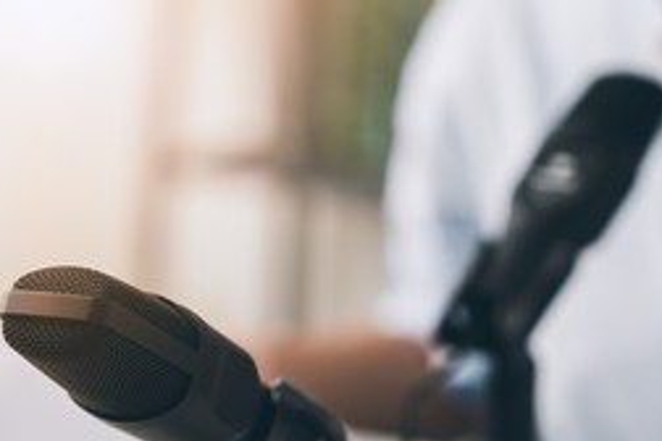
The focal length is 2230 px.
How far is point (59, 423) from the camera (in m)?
1.124
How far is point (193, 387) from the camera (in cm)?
73.3
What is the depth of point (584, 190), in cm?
92.7
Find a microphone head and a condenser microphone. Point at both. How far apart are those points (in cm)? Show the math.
Microphone head: pixel (137, 360), depth ~ 72.0 cm
Condenser microphone: pixel (200, 426), depth ~ 74.5 cm
Gap across the image ~ 3.0 cm
Depth gap = 74.5 - 72.0 = 2.5 cm
Straight-line distance = sqrt(gap across the image**2 + depth gap**2) = sqrt(3.0**2 + 2.5**2) = 3.9 cm
